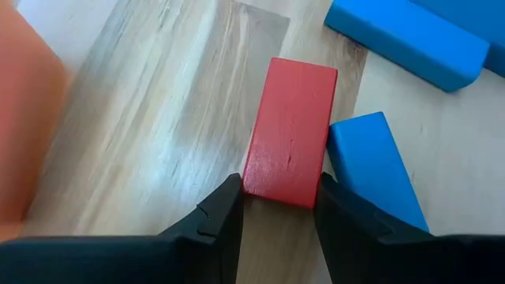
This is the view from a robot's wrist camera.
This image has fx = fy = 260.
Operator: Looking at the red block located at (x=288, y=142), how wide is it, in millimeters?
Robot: 28 millimeters
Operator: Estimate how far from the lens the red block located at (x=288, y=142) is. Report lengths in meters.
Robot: 0.099 meters
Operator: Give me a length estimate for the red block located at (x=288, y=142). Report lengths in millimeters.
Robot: 56 millimeters
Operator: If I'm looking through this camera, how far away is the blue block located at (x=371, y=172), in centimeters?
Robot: 10.2 centimeters
